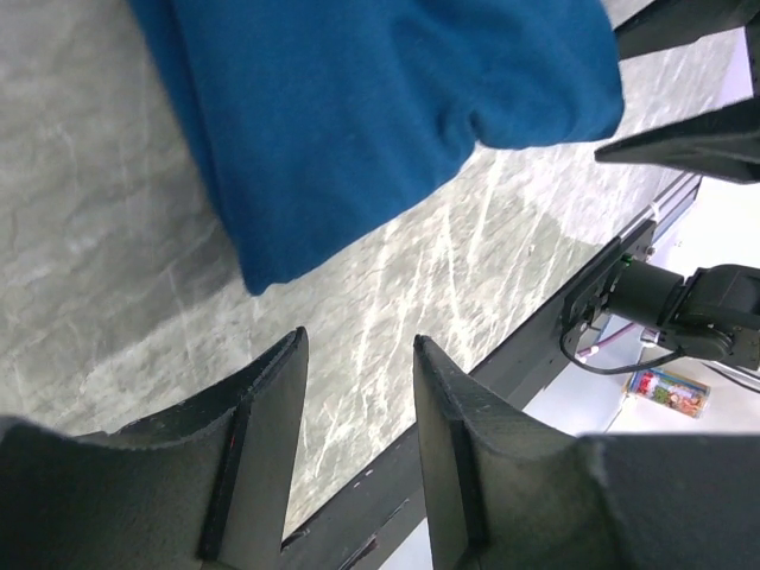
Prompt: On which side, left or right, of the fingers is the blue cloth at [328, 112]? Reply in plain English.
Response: That's left.

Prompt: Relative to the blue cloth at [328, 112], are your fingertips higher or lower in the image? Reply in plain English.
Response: The fingertips are lower in the image.

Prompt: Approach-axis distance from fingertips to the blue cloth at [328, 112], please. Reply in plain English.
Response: 5.8 cm forward.

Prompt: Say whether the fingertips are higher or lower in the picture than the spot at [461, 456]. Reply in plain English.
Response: The fingertips are higher in the picture.

